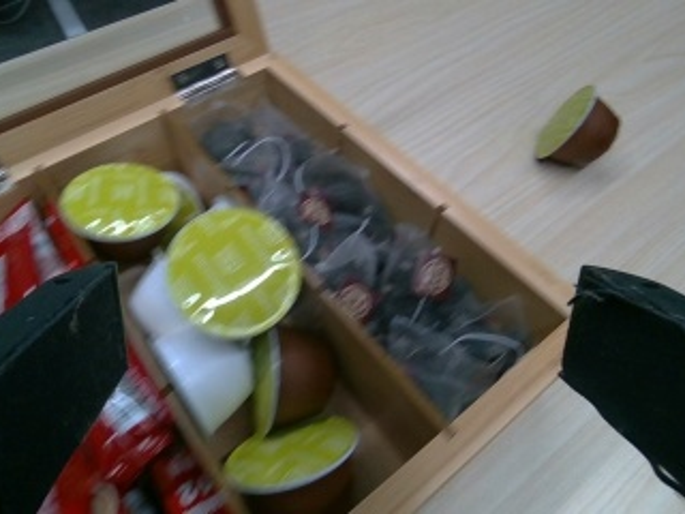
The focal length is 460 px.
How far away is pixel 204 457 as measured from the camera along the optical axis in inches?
5.94

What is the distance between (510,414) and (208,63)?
9.09 inches

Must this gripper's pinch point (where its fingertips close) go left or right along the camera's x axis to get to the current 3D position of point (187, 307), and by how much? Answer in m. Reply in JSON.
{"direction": "left", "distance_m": 0.059}

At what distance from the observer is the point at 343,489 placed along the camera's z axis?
16.8 centimetres

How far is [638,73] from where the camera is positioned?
1.324 ft

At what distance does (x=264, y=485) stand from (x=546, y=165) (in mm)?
282

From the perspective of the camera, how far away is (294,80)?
0.851ft

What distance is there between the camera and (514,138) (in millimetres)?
350

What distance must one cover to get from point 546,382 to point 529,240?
14.4 centimetres

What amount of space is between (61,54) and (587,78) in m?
0.454

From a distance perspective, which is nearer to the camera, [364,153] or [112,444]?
[112,444]

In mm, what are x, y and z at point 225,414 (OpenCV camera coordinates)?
(-46, 62, 178)

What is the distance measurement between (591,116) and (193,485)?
0.300m

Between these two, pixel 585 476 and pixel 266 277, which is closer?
pixel 266 277

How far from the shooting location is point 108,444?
15.3cm

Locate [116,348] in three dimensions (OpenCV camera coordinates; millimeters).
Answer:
(-41, 17, 81)

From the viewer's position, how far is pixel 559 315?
0.613ft

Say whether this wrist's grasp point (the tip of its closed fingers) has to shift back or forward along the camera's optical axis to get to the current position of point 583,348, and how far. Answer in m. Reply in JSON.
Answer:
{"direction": "back", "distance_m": 0.028}

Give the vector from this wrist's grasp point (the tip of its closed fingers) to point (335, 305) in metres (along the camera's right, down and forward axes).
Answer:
(-0.003, 0.012, 0.070)

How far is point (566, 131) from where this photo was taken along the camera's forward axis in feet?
1.027

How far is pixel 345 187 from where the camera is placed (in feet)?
0.764

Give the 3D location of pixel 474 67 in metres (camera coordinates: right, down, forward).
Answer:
(0.109, -0.159, 0.398)

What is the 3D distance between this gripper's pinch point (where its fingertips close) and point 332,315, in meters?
0.075

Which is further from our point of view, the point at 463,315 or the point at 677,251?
the point at 677,251

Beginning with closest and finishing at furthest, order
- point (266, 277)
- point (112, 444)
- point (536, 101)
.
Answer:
point (112, 444) < point (266, 277) < point (536, 101)

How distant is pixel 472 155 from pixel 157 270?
0.233 m

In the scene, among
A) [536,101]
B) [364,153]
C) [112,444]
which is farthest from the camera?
[536,101]
